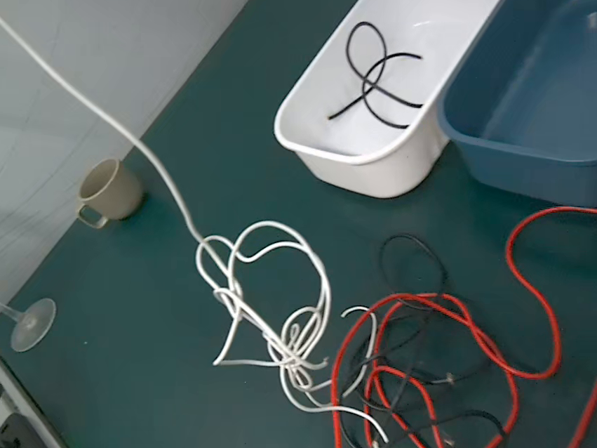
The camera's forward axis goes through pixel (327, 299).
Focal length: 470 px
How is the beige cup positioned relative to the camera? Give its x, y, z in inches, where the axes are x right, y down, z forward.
(-11.9, -4.6, 22.5)
